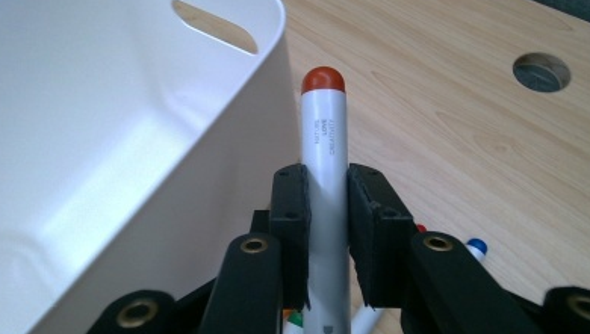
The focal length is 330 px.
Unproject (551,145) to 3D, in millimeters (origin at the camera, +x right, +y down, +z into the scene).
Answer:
(217, -18, 274)

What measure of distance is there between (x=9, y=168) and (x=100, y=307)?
185 millimetres

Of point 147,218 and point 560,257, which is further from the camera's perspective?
point 560,257

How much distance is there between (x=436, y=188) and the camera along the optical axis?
0.269 meters

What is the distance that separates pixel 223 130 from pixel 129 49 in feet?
0.623

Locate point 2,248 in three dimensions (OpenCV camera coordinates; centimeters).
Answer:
(-23.5, 6.6, 26.4)

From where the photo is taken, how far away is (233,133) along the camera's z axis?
163 mm

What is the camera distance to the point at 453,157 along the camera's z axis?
11.01 inches

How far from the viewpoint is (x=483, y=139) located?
0.931ft

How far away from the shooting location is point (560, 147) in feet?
0.895

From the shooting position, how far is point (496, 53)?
323 millimetres

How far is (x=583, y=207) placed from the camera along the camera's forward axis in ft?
0.818

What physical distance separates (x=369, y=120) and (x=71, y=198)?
0.912ft

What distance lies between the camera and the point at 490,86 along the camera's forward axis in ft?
1.006

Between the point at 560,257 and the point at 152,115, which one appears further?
the point at 152,115

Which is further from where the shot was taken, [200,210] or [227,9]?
[227,9]

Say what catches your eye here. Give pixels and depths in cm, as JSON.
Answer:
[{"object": "red-capped marker", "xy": [324, 145], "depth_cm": 9.1}]

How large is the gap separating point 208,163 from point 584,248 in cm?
27.2
